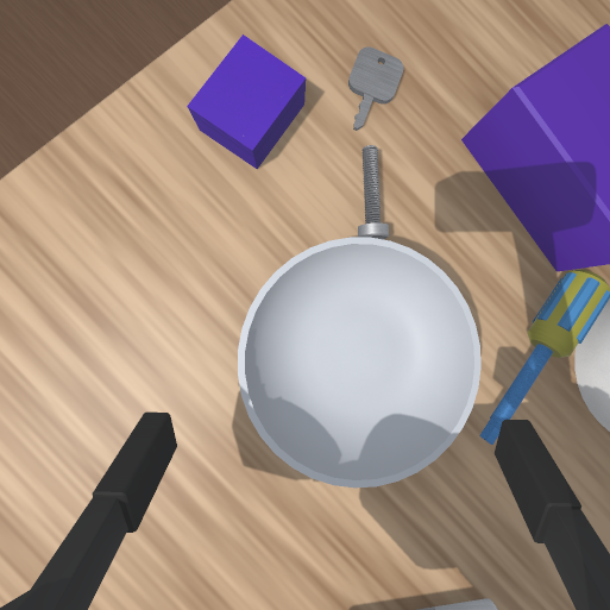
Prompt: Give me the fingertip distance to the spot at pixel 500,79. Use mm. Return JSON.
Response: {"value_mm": 204}

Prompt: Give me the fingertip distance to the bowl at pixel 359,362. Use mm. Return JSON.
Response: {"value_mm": 60}

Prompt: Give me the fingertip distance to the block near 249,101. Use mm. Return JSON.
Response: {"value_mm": 144}

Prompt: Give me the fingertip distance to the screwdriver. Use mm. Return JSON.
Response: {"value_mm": 118}

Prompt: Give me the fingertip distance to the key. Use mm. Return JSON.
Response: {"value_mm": 172}

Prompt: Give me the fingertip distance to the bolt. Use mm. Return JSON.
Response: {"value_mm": 110}

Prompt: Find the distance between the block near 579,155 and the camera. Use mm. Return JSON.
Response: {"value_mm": 151}

